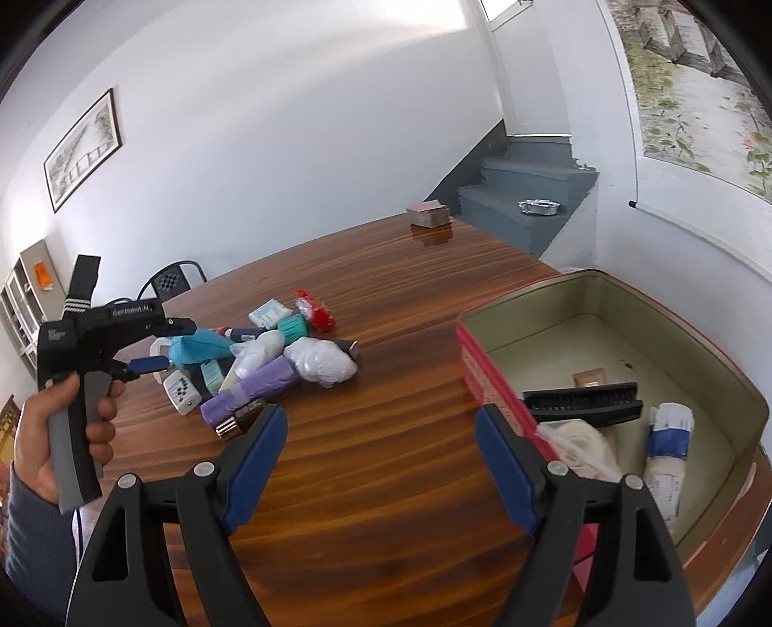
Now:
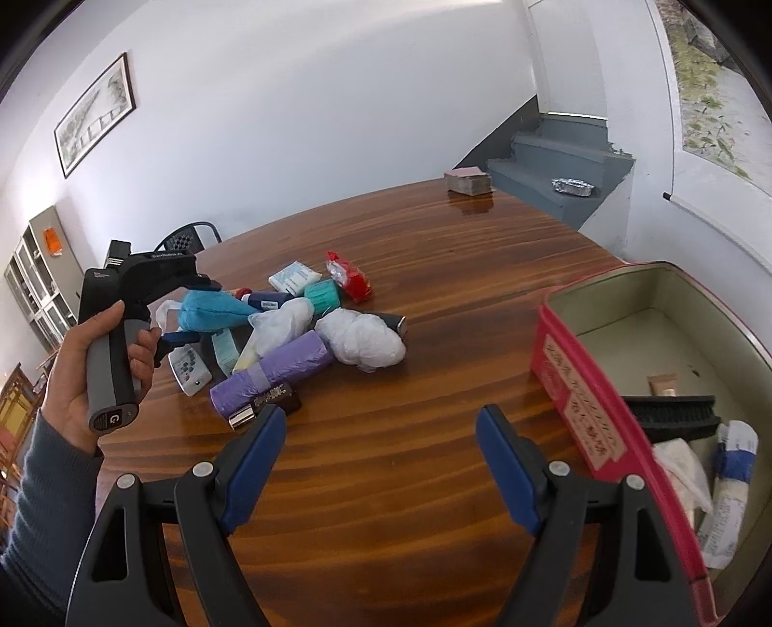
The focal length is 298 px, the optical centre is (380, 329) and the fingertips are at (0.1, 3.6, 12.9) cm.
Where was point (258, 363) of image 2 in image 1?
[239, 383]
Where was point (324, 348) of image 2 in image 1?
[291, 369]
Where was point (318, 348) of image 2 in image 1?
[286, 369]
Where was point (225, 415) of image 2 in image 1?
[213, 426]
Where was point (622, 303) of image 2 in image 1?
[551, 312]
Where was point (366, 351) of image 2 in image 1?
[322, 370]
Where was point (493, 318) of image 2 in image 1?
[434, 336]
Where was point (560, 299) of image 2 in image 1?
[478, 316]
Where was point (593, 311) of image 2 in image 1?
[520, 322]
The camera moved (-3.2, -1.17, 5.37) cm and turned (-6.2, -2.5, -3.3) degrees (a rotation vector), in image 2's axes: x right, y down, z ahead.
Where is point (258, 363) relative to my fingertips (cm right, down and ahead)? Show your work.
Match in image 1: (239, 383)
Lens distortion: too large to triangulate
Depth ≈ 23.3 cm
Right of the camera ≈ -10.1 cm
Down from the camera ≈ 2.8 cm
From the fingertips = (right, down, depth) - fingertips = (-10.1, 2.8, 23.3) - (0.1, 3.6, 12.9) = (-10.2, -0.8, 10.4) cm
Is that point where the fingertips would close? no
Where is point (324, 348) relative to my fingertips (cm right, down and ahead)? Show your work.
Match in image 1: (291, 369)
Lens distortion: too large to triangulate
Depth ≈ 24.2 cm
Right of the camera = (x - centre x) · depth / focal length = (324 - 380) · 24.2 / 298 = -4.5 cm
Down from the camera = (y - centre y) · depth / focal length = (348 - 329) · 24.2 / 298 = 1.5 cm
From the fingertips = (right, down, depth) - fingertips = (-4.5, 1.5, 24.2) - (0.1, 3.6, 12.9) = (-4.6, -2.1, 11.3) cm
Is that point where the fingertips would close? no
